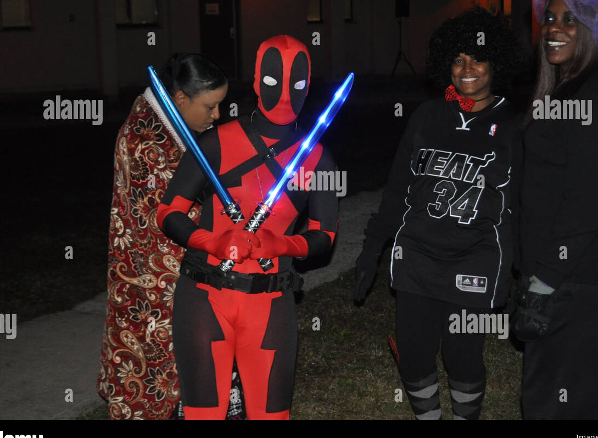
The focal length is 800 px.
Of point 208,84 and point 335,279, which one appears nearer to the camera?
point 208,84

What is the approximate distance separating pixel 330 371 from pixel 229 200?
8.04ft

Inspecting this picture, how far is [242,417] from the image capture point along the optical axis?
12.5 feet

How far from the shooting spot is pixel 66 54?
71.2 feet

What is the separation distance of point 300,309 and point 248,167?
3342 mm

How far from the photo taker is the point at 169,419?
3768 mm

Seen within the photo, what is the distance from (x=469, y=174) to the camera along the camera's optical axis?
330cm

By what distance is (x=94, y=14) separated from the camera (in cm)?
1942

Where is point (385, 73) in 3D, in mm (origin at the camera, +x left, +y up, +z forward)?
(-2850, 4789, 26175)

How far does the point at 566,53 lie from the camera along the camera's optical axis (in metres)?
2.91

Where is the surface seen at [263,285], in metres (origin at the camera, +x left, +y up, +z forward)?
(0.13, -0.25, 2.98)

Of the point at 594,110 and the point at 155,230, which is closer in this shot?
the point at 594,110

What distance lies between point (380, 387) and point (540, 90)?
2365 millimetres

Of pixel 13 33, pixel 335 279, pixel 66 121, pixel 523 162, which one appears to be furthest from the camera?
pixel 13 33

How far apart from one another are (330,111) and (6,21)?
20167 millimetres

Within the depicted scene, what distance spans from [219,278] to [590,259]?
1342 mm

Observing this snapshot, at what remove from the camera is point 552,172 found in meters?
2.88

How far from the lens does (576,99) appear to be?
2.78 m

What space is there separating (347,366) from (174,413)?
5.23 ft

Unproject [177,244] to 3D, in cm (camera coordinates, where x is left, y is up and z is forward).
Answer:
(49, -10, 327)

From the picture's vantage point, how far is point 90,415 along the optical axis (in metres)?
4.33

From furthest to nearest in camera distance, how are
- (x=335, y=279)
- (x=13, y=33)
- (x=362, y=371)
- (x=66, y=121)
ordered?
(x=13, y=33) → (x=66, y=121) → (x=335, y=279) → (x=362, y=371)

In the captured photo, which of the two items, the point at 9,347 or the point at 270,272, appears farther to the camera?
the point at 9,347
